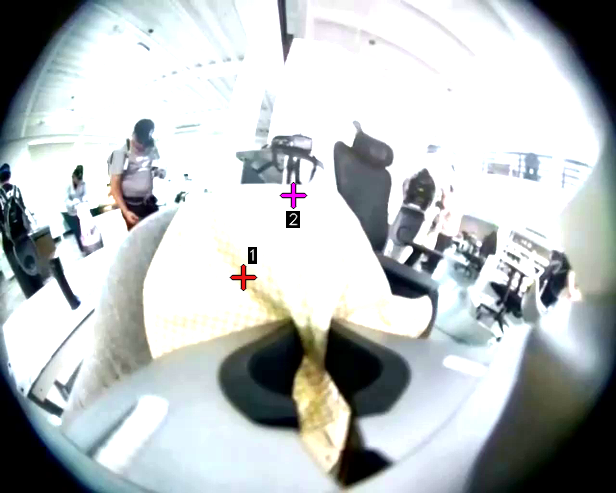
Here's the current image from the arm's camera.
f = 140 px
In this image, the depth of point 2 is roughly 116mm.
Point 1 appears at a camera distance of 109mm.
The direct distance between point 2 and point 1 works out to 78mm.
